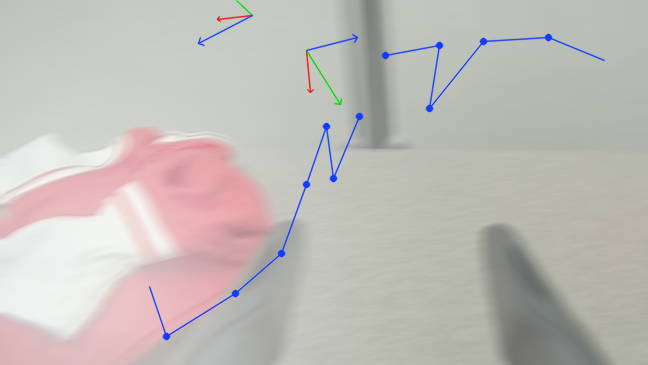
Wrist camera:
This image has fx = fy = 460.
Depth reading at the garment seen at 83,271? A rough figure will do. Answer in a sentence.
The camera is 0.22 m from the garment seen at 83,271.
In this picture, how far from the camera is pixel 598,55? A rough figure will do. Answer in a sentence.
The camera is 0.58 m from pixel 598,55.
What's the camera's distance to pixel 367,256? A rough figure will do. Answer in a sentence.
That's 0.28 m.
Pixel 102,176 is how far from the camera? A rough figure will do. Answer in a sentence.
I'd estimate 0.42 m.
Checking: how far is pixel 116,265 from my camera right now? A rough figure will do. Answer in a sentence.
It's 0.22 m away.
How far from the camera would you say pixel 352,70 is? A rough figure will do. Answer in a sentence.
The depth is 0.69 m.
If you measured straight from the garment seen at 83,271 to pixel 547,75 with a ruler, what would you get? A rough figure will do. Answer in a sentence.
I'd say 0.61 m.
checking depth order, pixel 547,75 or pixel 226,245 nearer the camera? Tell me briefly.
pixel 226,245
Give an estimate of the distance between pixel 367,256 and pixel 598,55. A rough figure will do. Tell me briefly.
Around 0.50 m.
